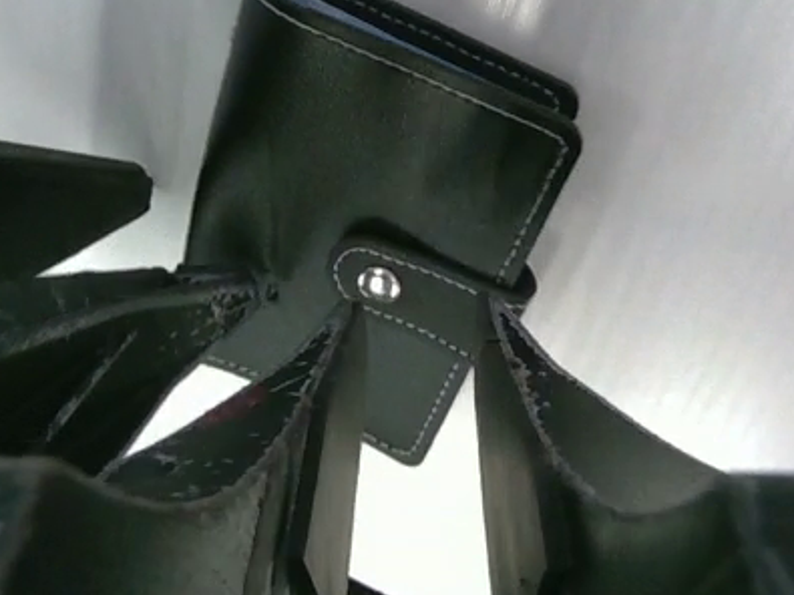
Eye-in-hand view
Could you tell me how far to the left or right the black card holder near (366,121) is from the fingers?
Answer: Left by 11 millimetres
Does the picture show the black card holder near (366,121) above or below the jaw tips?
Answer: Above
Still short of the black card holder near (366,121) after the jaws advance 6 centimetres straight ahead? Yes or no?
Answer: No
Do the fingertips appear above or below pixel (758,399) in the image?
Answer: Above
